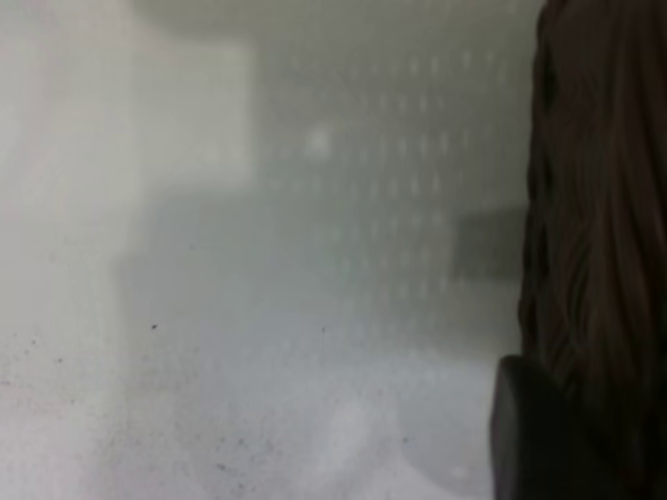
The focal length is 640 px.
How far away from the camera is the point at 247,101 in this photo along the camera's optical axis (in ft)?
0.52

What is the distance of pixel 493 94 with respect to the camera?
0.546 ft

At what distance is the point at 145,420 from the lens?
0.17m

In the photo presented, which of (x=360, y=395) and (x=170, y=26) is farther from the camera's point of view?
(x=360, y=395)

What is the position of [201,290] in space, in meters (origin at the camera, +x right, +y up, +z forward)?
(-0.036, -0.009, 0.167)

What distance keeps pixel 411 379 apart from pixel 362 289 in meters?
0.03

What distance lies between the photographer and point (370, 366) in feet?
0.59

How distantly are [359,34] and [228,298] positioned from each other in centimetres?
7.5

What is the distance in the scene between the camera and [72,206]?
0.16 m

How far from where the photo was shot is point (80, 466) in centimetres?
17.3

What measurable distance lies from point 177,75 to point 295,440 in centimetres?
10.2

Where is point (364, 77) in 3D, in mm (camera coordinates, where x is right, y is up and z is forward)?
(6, 45, 161)

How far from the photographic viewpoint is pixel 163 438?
0.17 meters

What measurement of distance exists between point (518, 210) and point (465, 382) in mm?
51

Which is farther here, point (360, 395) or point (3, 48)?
point (360, 395)

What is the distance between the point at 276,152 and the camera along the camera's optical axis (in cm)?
16.2

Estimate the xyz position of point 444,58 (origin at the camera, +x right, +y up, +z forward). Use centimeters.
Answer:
(2.6, 5.0, 16.3)

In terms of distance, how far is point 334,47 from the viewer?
158mm

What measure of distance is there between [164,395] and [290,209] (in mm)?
60

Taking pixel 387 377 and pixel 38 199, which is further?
pixel 387 377

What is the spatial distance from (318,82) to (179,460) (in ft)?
0.36
